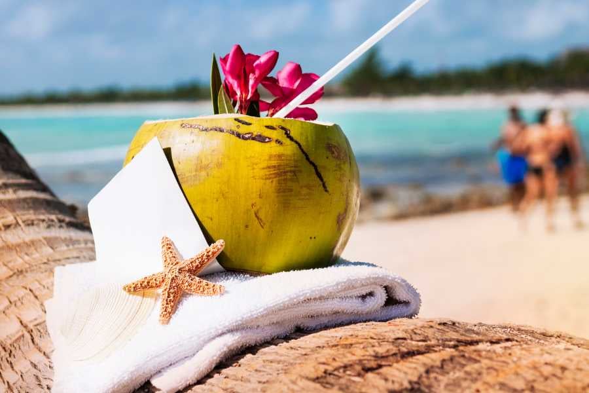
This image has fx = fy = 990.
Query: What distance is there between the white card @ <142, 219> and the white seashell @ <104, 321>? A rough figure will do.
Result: 7 cm
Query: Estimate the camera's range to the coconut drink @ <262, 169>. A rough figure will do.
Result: 67 cm
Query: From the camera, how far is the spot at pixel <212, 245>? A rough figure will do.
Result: 68 cm
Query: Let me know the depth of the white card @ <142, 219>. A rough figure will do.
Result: 69 cm
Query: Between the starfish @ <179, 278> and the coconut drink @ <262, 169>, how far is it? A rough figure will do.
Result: 9 cm
